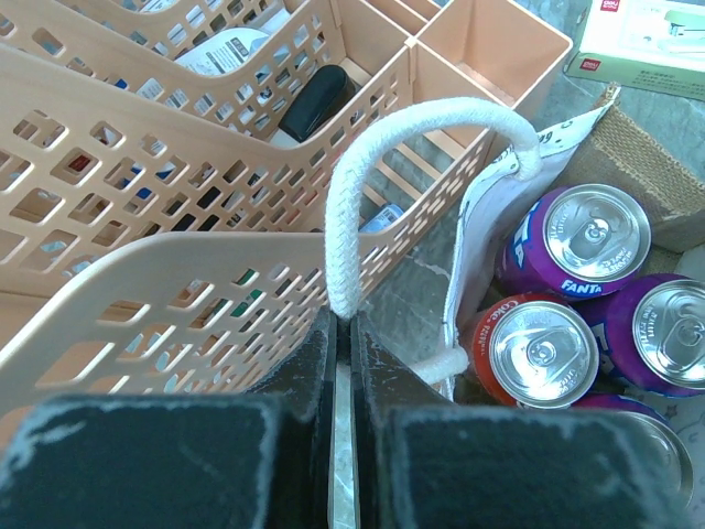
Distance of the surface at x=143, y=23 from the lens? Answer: It's about 12 in away.
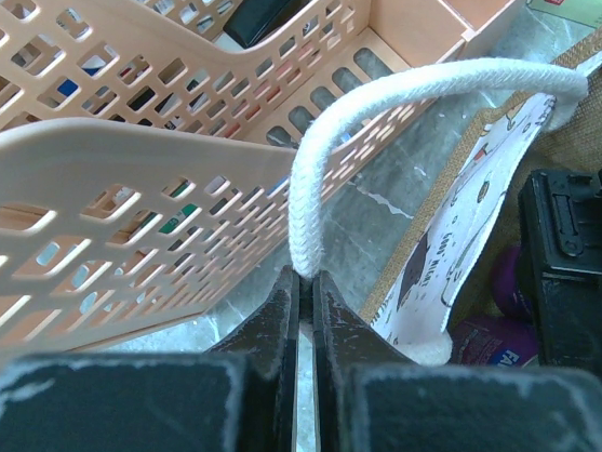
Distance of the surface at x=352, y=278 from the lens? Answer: It's about 13 in away.
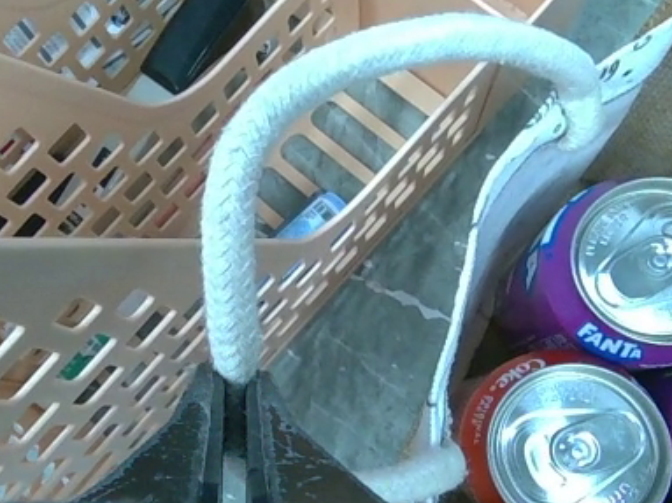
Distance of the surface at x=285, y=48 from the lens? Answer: It's about 12 in away.
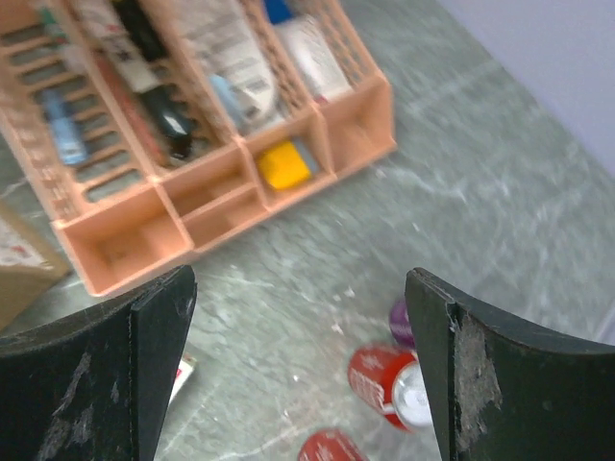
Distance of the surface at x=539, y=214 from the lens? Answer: It's about 19 in away.
